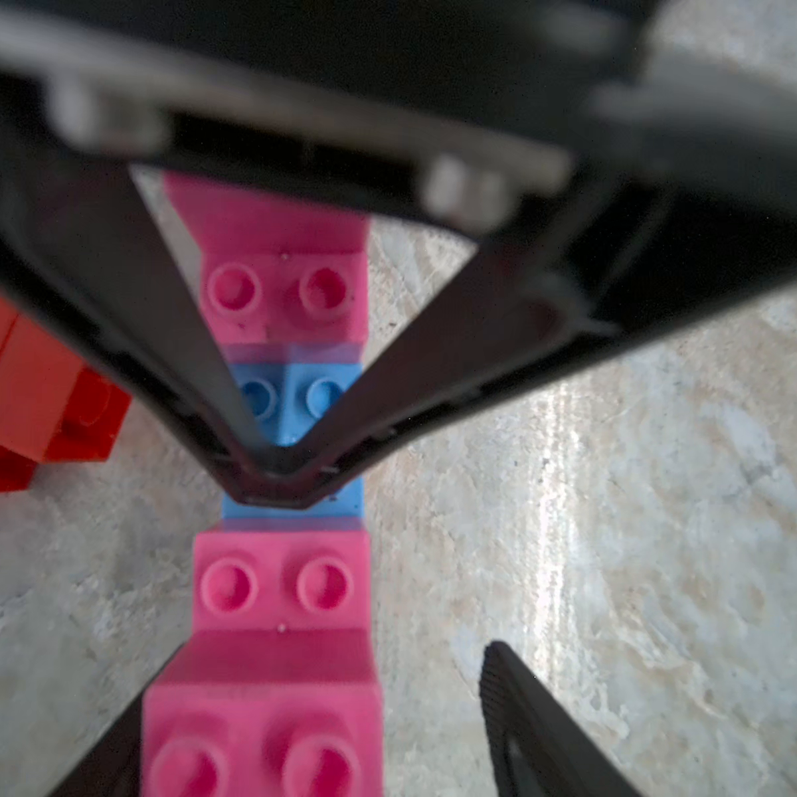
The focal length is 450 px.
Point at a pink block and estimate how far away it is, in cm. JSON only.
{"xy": [264, 704], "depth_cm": 5.8}
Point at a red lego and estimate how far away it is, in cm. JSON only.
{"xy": [52, 410], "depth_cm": 10.5}
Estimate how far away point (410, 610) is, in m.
0.134
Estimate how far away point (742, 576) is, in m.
0.140
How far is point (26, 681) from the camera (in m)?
0.129
